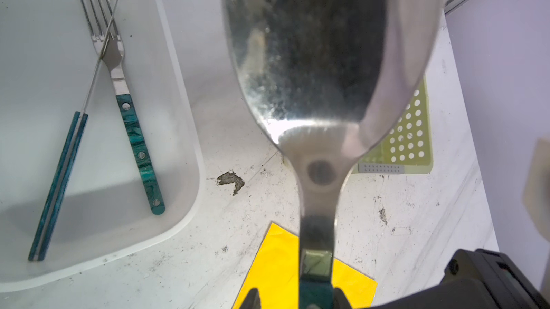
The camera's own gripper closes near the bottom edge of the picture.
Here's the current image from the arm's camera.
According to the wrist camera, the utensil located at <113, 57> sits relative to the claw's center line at seventy-seven millimetres up.
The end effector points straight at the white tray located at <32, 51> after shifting two hundred thirty-four millimetres to the left and eighty-three millimetres up.
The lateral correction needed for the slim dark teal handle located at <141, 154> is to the left.
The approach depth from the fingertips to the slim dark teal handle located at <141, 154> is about one hundred fifty-one millimetres.
